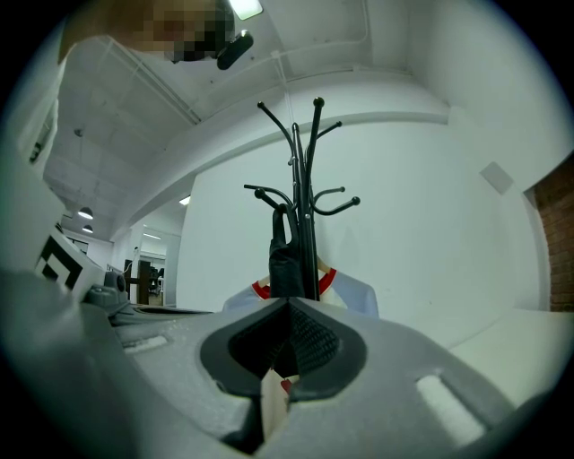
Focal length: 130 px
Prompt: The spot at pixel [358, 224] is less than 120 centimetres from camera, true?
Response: Yep.

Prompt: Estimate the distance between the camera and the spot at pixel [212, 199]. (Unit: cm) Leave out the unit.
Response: 100.5

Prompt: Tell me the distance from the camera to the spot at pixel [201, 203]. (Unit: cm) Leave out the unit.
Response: 105.3

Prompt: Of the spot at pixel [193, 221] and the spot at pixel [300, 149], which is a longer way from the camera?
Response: spot at pixel [193, 221]

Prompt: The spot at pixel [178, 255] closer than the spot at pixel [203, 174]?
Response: Yep.

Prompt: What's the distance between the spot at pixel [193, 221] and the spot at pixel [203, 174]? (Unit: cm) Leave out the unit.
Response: 52.3

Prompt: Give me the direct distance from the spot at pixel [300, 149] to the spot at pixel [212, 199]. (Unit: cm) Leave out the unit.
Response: 89.0

